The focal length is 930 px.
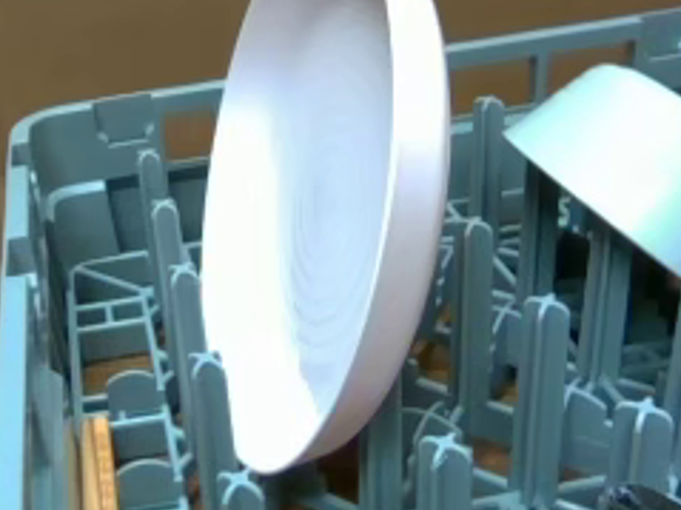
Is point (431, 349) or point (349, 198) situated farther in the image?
point (431, 349)

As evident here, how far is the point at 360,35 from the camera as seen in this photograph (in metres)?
0.319

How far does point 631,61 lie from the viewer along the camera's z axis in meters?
0.509

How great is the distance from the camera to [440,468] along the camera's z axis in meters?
0.240

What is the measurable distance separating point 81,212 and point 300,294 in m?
0.169

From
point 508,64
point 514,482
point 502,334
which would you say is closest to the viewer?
point 514,482

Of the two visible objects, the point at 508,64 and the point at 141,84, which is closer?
the point at 508,64

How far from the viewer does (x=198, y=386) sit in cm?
27.0

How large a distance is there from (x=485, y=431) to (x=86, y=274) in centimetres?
20.8

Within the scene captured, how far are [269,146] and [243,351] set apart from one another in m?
0.085

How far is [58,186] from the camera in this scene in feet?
1.463

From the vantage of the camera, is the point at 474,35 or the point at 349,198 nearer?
the point at 349,198

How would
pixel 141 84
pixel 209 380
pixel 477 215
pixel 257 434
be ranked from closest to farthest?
pixel 209 380 < pixel 257 434 < pixel 477 215 < pixel 141 84

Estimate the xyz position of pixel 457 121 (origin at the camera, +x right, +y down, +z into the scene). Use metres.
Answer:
(0.059, -0.071, 0.508)

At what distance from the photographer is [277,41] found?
1.178 feet

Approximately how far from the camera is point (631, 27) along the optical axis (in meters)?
0.499

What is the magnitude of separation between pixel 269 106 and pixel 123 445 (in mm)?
147

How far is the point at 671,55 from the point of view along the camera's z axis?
20.24 inches

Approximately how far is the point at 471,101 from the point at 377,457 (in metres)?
0.277

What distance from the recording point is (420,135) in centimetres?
23.2

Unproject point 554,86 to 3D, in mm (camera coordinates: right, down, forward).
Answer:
(108, -89, 511)

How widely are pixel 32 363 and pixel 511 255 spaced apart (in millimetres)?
266

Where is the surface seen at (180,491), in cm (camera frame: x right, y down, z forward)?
(-5.8, 8.5, 33.3)
